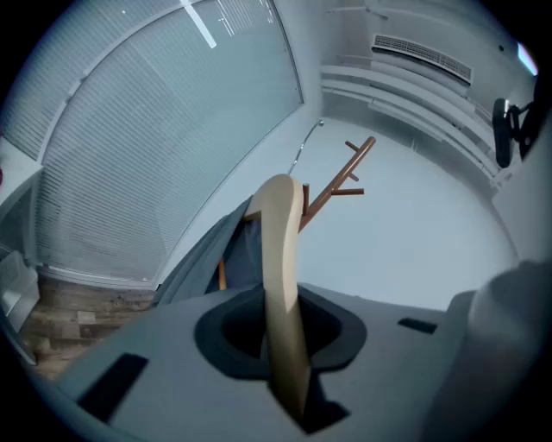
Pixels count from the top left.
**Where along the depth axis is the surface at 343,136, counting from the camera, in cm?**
Roughly 103.3 centimeters from the viewpoint.

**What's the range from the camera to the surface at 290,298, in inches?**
Looks like 3.3 inches.

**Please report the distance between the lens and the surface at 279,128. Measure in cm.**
Roughly 94.6 centimeters.

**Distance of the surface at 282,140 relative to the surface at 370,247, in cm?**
The distance is about 109.3 centimeters.

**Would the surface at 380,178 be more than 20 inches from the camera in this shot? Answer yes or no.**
yes

